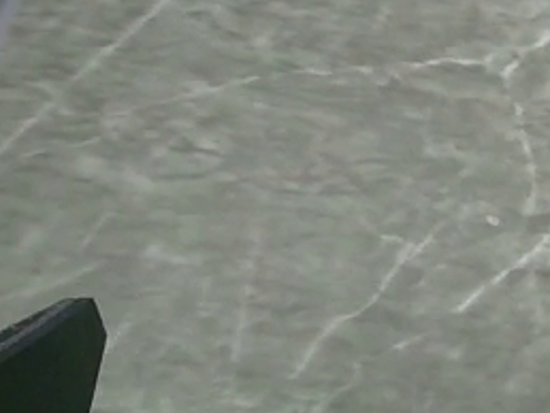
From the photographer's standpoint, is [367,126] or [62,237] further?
[367,126]

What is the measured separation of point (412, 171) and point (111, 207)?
0.599 ft

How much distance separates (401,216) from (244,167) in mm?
100

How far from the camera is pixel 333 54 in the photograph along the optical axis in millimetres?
558

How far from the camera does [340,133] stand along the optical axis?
0.529m

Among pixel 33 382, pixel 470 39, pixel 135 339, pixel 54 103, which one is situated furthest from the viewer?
pixel 470 39

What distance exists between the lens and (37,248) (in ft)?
1.577

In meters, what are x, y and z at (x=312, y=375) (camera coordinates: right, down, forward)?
(0.021, 0.093, 0.456)

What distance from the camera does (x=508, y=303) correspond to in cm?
48.2

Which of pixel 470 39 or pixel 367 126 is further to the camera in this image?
pixel 470 39

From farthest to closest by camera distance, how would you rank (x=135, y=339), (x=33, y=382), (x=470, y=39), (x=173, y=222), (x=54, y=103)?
(x=470, y=39) → (x=54, y=103) → (x=173, y=222) → (x=135, y=339) → (x=33, y=382)

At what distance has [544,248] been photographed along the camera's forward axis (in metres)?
0.501

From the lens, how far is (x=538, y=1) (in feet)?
1.949

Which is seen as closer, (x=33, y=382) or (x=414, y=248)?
(x=33, y=382)

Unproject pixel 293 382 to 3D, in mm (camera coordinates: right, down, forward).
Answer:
(11, 95, 453)

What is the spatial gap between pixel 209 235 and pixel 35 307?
10.2cm

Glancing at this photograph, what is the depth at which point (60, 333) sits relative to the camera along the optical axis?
13.4 cm

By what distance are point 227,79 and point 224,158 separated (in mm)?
58

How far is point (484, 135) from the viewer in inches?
21.12

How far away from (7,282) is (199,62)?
0.595 feet

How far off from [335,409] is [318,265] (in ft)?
0.279

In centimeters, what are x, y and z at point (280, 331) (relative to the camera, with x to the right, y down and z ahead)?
(0.4, 6.9, 46.6)

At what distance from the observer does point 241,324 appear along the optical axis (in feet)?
1.531
